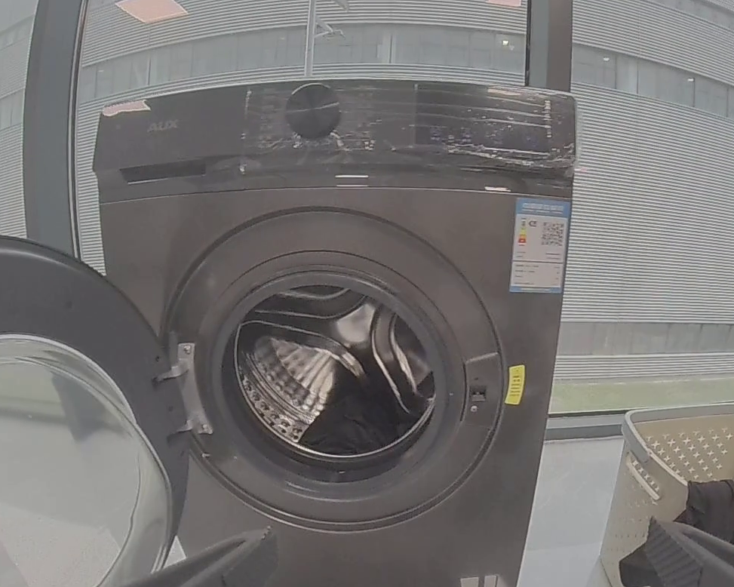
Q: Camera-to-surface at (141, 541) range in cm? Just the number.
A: 35.9
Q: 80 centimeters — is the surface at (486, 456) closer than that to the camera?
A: Yes.
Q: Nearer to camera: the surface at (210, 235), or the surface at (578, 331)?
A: surface at (210, 235)
